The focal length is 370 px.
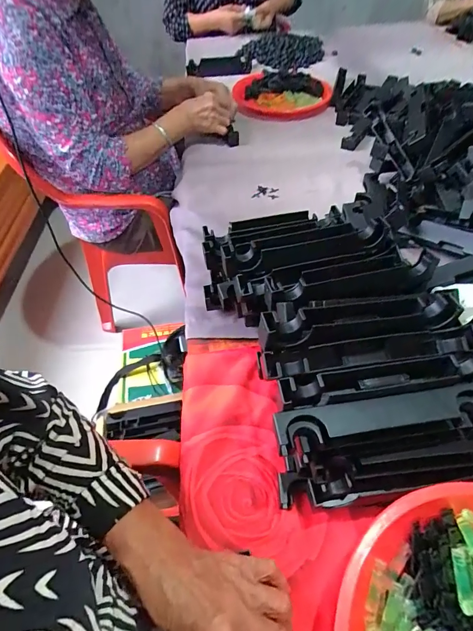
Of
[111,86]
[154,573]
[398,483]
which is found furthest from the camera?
[111,86]

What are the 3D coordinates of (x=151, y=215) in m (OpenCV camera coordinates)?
(-0.194, -0.230, 0.838)

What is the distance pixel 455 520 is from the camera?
1.057 ft

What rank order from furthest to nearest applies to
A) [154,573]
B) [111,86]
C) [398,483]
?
[111,86] → [398,483] → [154,573]

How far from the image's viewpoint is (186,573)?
11.33 inches

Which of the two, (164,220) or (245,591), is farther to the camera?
(164,220)

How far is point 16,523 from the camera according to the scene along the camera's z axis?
214mm

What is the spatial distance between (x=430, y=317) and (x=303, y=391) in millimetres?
153

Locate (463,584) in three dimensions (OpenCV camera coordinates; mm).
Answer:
(184, 217, 296)

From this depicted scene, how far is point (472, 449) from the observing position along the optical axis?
0.325 m

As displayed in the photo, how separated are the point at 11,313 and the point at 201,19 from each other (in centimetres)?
137.3

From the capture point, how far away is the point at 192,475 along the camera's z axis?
15.61 inches

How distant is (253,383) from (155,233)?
1.858ft

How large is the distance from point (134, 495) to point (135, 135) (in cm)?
71.5

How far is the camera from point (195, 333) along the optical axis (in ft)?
1.706

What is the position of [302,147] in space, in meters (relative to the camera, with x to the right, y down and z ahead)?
(0.149, -0.379, 0.827)

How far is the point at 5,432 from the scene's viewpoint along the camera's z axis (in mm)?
299

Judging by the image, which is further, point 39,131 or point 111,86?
point 111,86

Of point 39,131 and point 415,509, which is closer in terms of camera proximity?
point 415,509

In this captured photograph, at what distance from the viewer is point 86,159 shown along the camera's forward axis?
0.730 m

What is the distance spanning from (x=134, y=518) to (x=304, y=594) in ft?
0.553

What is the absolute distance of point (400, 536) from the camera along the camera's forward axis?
315 millimetres

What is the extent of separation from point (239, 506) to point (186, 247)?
1.485ft
